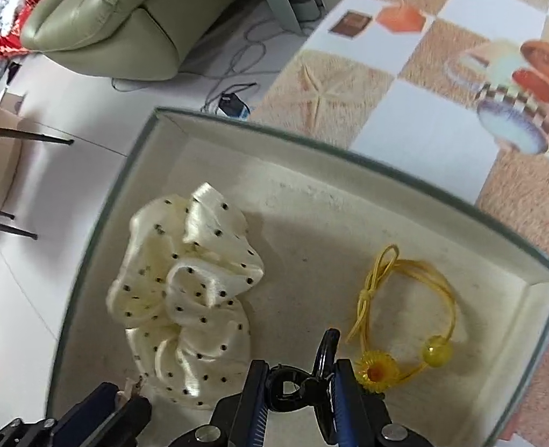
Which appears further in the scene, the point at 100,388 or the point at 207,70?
the point at 207,70

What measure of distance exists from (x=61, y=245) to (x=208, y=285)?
1295mm

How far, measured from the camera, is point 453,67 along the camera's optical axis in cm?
15.4

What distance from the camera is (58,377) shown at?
162 millimetres

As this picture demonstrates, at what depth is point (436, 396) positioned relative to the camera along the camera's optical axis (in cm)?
11.6

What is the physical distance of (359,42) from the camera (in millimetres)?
178

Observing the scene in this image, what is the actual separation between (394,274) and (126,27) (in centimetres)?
81.4

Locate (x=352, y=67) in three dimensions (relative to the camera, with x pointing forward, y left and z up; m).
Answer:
(0.175, -0.043, 0.093)

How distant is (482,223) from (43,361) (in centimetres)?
152.0

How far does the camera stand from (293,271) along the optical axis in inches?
6.01

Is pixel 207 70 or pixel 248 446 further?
pixel 207 70

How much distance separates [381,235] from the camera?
0.143 metres

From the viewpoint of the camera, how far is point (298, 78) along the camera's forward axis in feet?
0.607

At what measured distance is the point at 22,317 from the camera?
1.170 m

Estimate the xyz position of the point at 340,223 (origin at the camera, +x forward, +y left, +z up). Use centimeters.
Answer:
(15.1, -3.0, 0.0)

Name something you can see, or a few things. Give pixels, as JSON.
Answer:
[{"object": "hair tie", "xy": [401, 319]}]

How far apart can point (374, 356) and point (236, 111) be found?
84.2 centimetres

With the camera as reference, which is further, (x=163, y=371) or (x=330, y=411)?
(x=163, y=371)
